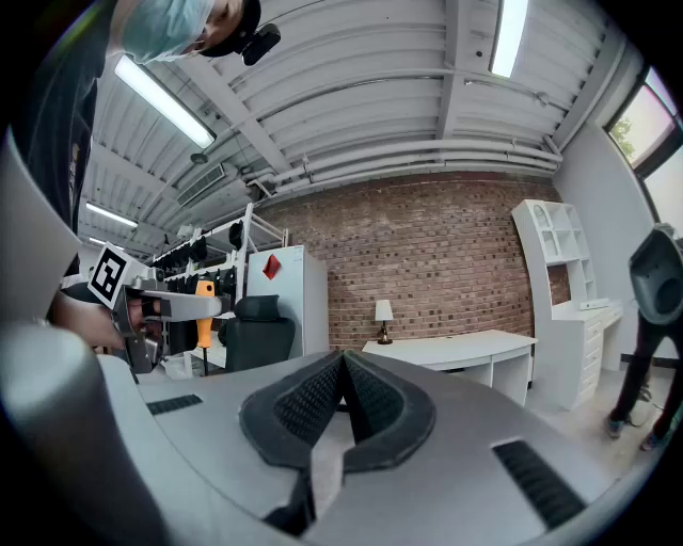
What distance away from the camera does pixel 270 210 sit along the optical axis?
2218mm

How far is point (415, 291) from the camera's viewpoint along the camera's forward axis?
1.458 meters

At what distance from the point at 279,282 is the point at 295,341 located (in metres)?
0.445

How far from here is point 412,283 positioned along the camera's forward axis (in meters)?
1.483

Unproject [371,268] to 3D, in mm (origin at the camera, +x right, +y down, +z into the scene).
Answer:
(308, -6, 1623)

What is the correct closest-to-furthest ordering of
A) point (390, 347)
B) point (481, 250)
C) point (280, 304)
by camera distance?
point (280, 304)
point (390, 347)
point (481, 250)

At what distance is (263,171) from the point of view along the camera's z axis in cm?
178.5

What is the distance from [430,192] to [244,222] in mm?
2012

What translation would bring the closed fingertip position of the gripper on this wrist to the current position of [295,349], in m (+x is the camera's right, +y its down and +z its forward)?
(-0.314, 0.500, 0.897)

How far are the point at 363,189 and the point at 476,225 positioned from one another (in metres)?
1.383

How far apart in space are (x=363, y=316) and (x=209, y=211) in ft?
9.702

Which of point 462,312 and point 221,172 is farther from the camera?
point 221,172

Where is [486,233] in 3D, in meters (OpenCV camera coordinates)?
(1.558, -0.387, 1.360)

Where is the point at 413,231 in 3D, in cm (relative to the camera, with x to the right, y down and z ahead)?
(75.7, -39.1, 158.5)

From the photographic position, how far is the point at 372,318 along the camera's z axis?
1.513 metres

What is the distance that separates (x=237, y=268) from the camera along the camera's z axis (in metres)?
1.218

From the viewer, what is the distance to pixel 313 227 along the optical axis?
1.925 metres

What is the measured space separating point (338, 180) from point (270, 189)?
3.489 ft

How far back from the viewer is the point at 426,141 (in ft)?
4.132

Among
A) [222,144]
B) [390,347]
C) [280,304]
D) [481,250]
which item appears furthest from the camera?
[222,144]

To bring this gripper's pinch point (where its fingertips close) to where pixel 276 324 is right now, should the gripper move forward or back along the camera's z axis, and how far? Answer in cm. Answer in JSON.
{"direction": "forward", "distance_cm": 78.1}

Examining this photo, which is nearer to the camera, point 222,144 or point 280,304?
point 280,304

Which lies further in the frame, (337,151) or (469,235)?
(337,151)

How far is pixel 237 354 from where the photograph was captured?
81.1cm

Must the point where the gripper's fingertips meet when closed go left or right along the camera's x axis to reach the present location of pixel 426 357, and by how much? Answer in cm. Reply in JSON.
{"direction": "right", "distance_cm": 53.1}

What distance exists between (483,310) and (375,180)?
1.908 m

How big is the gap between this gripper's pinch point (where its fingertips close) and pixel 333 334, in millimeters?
1601
